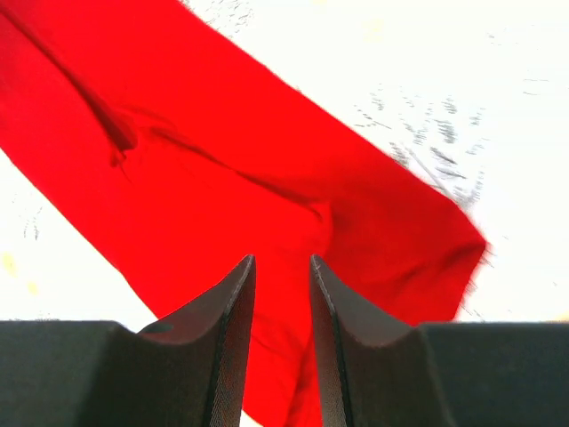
less depth (the point at (380, 315) vs the point at (352, 101)):
point at (380, 315)
viewer distance to the point at (474, 109) (inches):
7.9
the point at (522, 114) to the point at (474, 109) straight line (inches):
1.0
the point at (217, 334) depth value (inches):
2.8
depth order the point at (391, 302) vs the point at (124, 244) - farther:
point at (124, 244)
real distance the point at (380, 315) to the point at (352, 101) (inches):
6.7
depth of the point at (522, 114) (inches):
7.5
